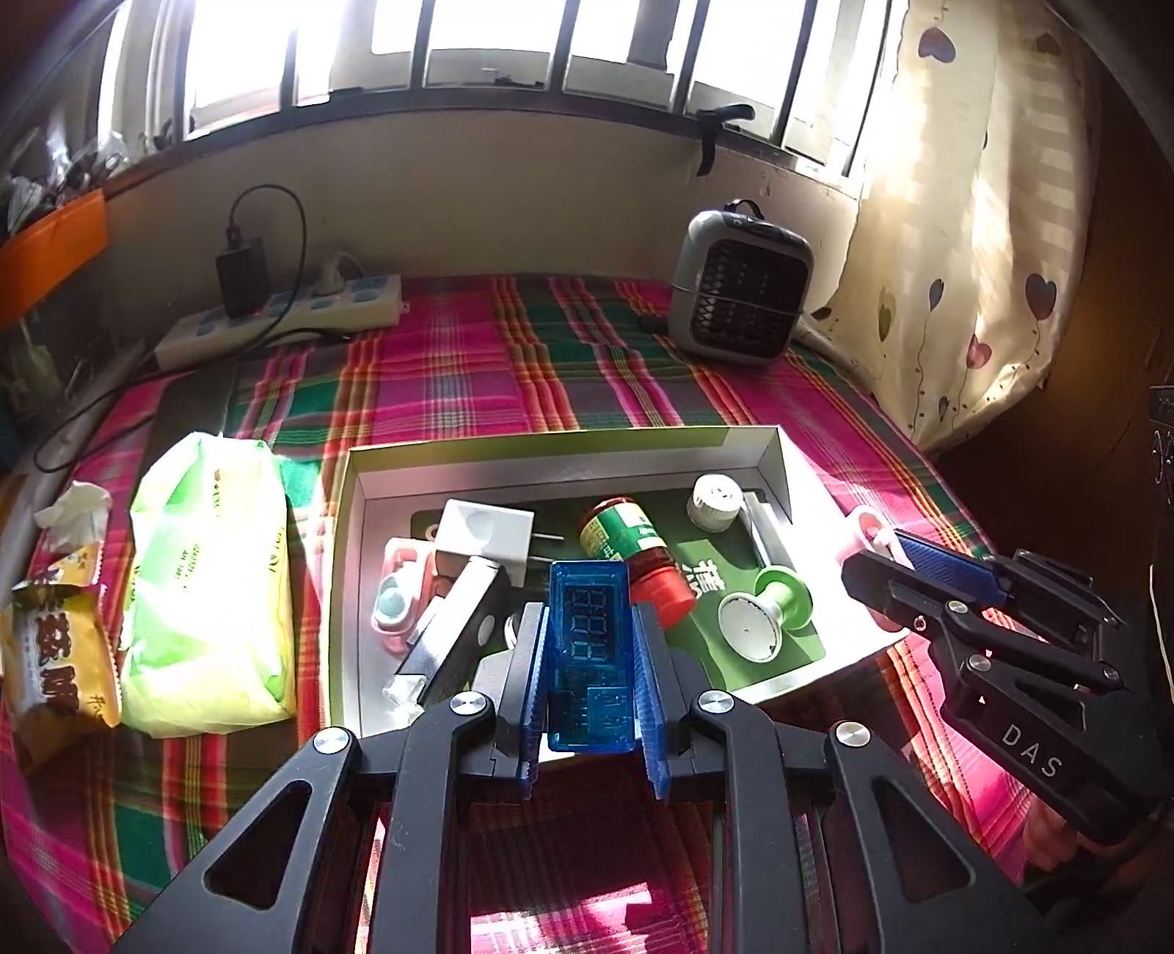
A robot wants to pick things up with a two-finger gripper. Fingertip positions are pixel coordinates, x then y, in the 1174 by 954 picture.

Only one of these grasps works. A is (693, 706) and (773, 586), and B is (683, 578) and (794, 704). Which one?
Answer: B

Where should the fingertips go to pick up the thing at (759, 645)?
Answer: [[699, 587], [779, 695]]

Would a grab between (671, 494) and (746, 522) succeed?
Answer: Yes

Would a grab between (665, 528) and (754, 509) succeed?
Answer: Yes

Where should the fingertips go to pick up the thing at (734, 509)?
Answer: [[670, 492], [746, 534]]

